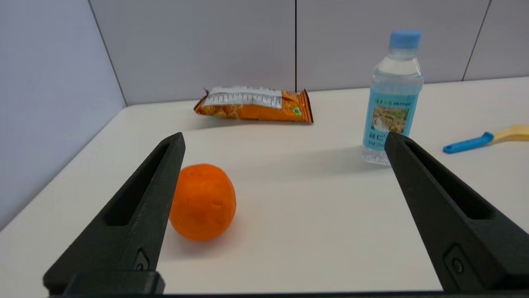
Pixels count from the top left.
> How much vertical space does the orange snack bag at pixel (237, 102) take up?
5.6 centimeters
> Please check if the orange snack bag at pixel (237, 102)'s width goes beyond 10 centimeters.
no
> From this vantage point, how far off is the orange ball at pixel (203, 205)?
25.3 centimeters
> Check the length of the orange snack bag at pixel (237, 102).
21.2 centimeters
